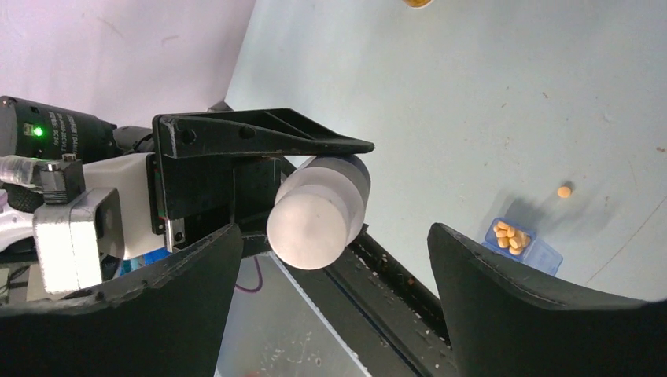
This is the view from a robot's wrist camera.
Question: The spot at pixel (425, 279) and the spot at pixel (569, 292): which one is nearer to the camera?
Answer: the spot at pixel (569, 292)

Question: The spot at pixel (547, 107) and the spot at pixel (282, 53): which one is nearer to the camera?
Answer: the spot at pixel (547, 107)

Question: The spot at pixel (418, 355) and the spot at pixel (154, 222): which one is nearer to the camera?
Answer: the spot at pixel (154, 222)

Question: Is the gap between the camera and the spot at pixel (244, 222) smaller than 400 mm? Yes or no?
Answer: yes

